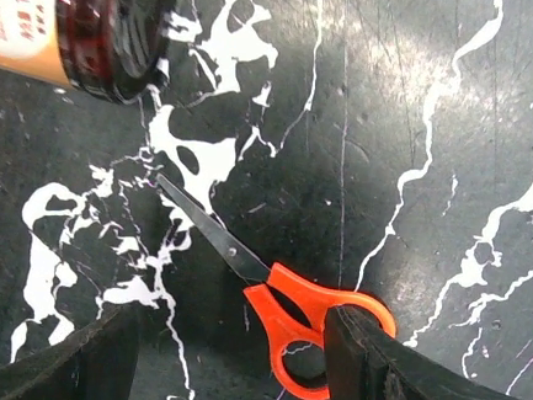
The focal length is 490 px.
Moving straight along its axis, the tool tip reaches the level of the bottle at pixel column 76, row 24 after 1.6 cm.
The approach-axis offset between the TCP and the orange-handled scissors is 0.6 cm.
